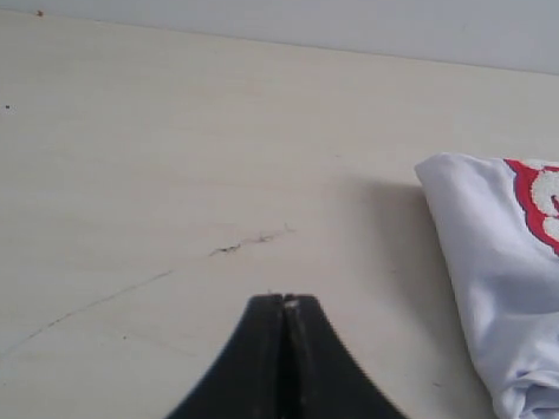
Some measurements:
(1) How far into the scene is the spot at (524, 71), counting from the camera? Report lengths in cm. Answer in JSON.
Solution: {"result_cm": 67.6}
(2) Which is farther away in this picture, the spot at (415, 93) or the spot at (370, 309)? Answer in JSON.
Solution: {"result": "spot at (415, 93)"}
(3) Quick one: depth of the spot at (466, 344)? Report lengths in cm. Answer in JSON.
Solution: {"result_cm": 34.3}
